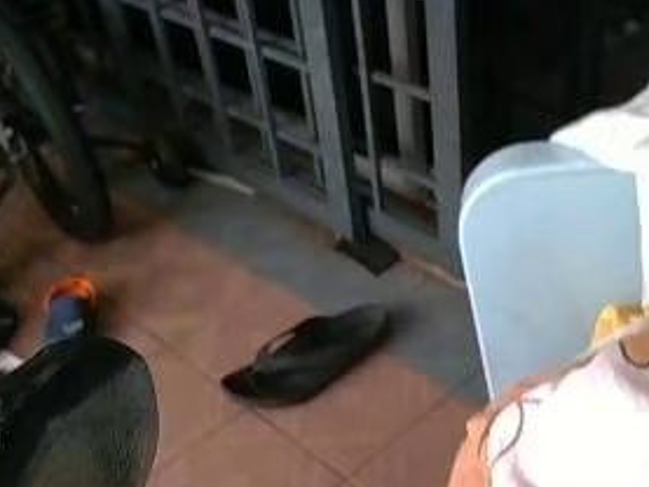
How far into the scene is the spot at (87, 5), counting from the camera? Reply in plain English.
Answer: About 1435 millimetres.
Pick the nearer of the spot at (448, 52) and the spot at (193, 335). Reply in plain English.
Answer: It looks like the spot at (448, 52) is nearer.
How far is the spot at (303, 143) from where the picture was taken? Reply in plain English.
Answer: Close to 1195 millimetres.
